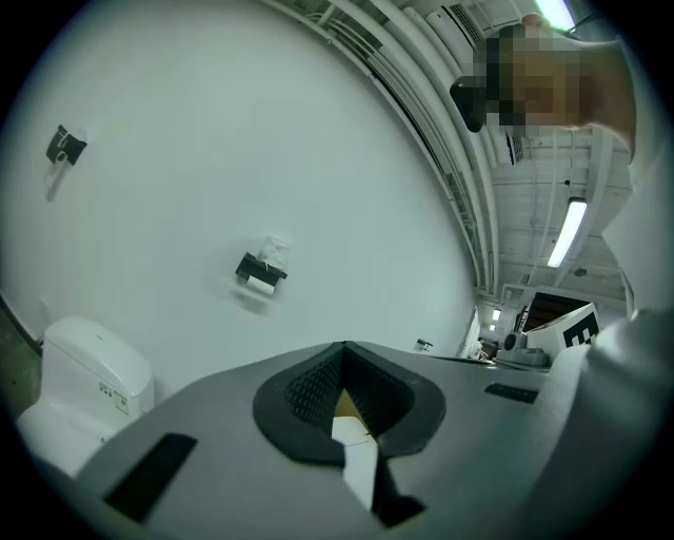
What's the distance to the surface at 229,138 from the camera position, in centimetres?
About 43.8 cm from the camera.

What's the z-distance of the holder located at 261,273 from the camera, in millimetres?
The depth is 529 mm.

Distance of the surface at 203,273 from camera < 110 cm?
Yes.

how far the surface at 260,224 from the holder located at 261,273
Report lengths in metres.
That's roughly 0.197 m.

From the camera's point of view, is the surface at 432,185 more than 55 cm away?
Yes.

